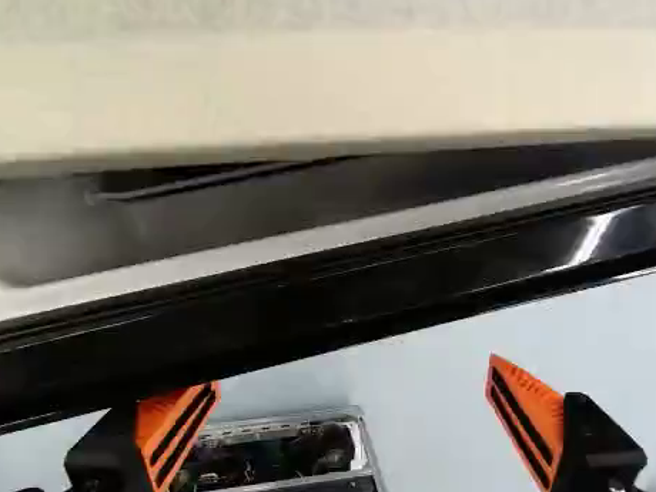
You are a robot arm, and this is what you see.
point (317,119) or point (434,398) in front:
Point (317,119)
point (201,137) depth value:
4.2 inches
estimated depth of point (231,418):
35.6 inches
lens-to-point (455,12) distance:
4.3 inches
depth reading for point (250,73):
4.2 inches
point (317,119) / point (231,418) distance:
38.6 inches
